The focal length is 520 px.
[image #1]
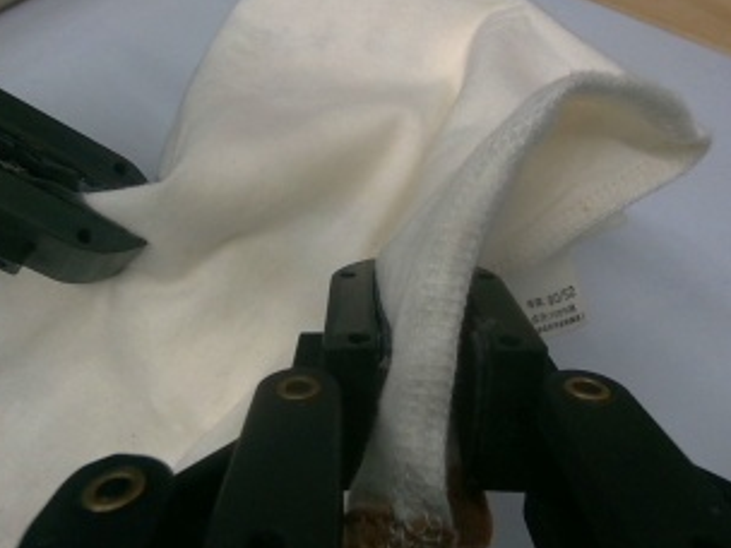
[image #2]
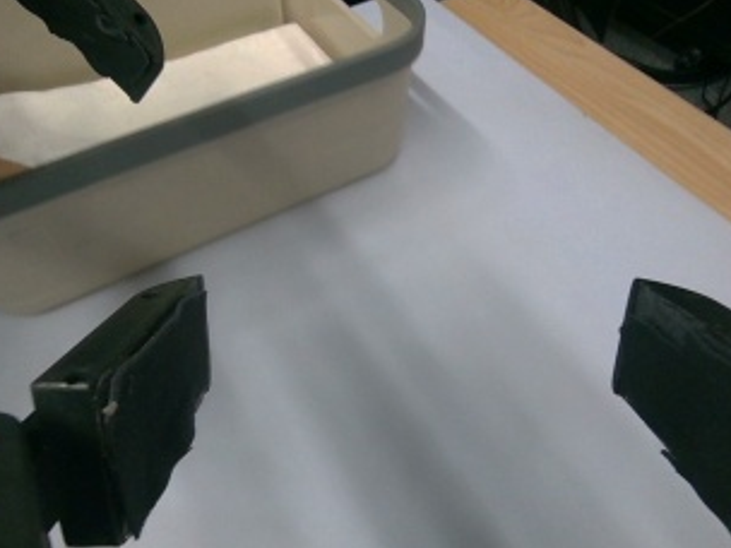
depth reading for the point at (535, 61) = 42.1 cm
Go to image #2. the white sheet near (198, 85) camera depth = 34.7 cm
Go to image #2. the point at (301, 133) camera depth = 25.7 cm
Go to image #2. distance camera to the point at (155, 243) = 26.4 cm
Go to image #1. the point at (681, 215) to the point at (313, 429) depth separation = 14.1 cm
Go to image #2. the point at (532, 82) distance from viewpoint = 37.5 cm
